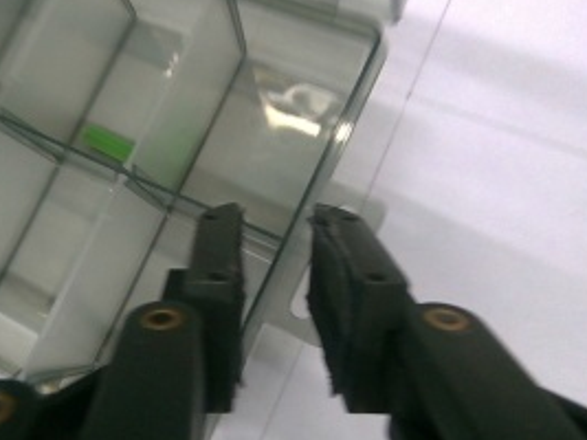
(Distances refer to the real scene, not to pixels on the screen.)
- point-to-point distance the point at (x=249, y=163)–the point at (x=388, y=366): 11cm
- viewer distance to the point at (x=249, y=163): 17cm
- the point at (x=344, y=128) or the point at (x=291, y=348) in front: the point at (x=344, y=128)
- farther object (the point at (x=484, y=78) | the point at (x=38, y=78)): the point at (x=484, y=78)
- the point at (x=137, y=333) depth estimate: 6cm
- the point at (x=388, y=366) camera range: 8cm
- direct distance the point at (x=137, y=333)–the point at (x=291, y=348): 10cm
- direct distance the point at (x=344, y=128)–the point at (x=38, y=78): 10cm
